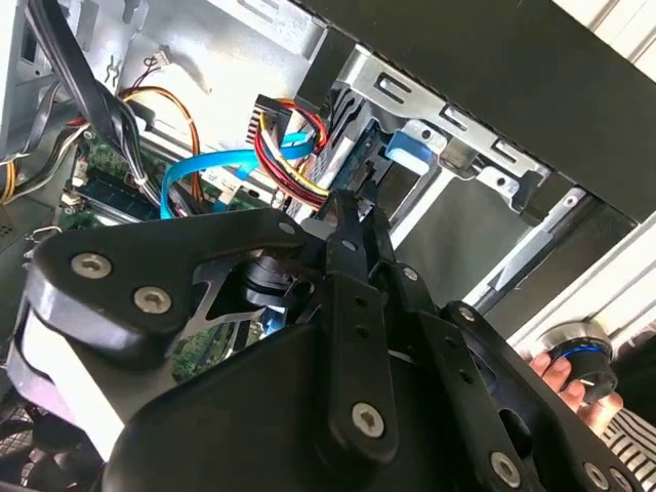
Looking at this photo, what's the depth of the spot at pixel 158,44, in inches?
About 10.9 in.
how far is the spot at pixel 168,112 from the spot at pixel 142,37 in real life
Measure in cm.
About 5.0 cm.
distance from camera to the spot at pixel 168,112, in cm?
About 29.7 cm.
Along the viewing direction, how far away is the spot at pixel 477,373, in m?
About 0.086 m.
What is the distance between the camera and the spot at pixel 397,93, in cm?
About 13.0 cm.
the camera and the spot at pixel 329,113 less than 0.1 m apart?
No.
